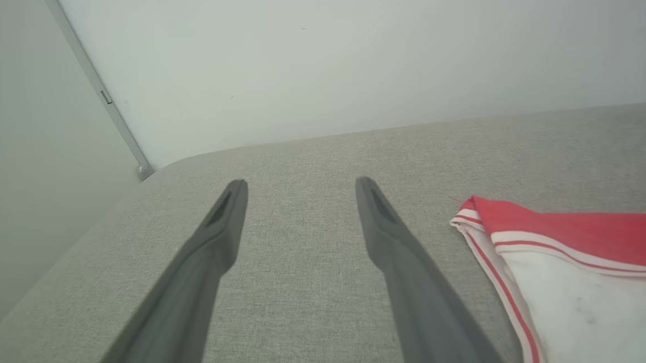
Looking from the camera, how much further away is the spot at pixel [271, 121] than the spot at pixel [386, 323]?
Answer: 20 inches.
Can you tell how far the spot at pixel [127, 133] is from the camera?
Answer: 30 inches.
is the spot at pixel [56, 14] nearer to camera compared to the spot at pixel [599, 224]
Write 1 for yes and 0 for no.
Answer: 0
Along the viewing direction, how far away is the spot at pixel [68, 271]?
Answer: 12 inches.
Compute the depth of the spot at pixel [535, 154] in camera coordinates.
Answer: 12 inches.
